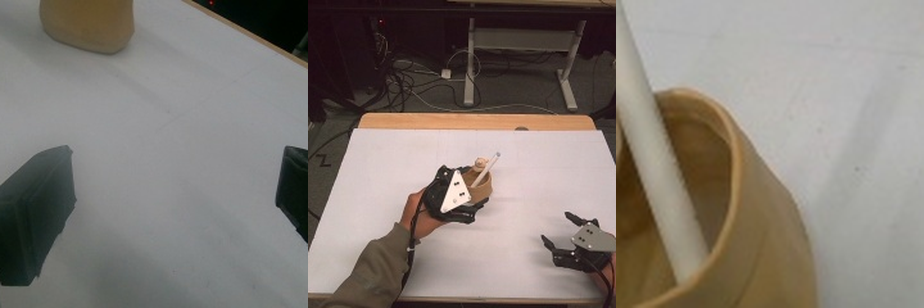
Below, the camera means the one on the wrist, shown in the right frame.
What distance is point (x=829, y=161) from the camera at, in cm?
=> 24.8 cm
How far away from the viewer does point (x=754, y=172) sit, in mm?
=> 169 mm
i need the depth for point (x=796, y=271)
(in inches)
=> 7.4 in
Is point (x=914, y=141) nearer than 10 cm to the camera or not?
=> no
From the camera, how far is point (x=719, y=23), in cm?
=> 32.7 cm
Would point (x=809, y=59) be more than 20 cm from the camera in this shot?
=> yes
